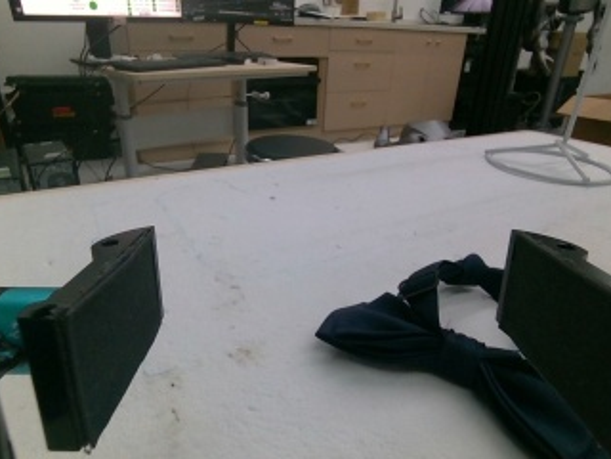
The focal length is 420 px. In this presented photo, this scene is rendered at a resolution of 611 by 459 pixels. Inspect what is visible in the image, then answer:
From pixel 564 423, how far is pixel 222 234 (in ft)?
0.736

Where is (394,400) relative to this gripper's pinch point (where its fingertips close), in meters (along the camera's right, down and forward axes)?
(0.032, 0.063, 0.059)

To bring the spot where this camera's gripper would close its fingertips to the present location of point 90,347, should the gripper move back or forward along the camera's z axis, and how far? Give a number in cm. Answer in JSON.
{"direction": "back", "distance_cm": 5.0}

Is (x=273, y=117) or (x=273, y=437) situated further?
(x=273, y=117)

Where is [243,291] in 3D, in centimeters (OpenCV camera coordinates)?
(-3.6, 3.6, 23.8)

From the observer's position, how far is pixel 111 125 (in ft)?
7.857

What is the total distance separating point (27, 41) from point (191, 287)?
3103 mm

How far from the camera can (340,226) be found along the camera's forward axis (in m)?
0.324

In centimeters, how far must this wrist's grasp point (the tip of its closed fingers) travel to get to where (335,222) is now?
21.6

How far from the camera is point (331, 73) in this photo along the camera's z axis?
2.905m

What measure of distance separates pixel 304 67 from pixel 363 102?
61.54 inches

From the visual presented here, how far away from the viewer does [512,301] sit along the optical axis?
0.099 m

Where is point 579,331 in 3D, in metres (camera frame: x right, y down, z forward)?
(0.050, 0.019, 0.077)

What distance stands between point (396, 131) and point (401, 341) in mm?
3402

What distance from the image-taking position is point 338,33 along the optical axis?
280.6cm

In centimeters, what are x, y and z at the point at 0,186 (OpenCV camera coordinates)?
(-89.5, -12.6, 117.2)

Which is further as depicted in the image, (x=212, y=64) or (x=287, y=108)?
(x=287, y=108)

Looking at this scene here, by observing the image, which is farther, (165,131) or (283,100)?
(283,100)

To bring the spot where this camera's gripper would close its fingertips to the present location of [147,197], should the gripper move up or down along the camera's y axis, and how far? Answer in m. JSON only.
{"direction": "up", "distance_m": 0.035}

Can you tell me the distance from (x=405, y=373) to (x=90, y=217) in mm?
261

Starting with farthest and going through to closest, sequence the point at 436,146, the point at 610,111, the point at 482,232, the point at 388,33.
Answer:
the point at 388,33 → the point at 610,111 → the point at 436,146 → the point at 482,232

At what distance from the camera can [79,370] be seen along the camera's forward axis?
0.060 metres

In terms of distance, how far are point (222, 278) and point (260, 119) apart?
8.719ft

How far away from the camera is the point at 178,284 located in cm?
24.2

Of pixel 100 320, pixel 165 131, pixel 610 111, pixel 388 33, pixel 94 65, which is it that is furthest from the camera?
pixel 388 33

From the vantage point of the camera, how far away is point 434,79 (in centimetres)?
338.7

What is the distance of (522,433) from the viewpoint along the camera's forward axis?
15.5 centimetres
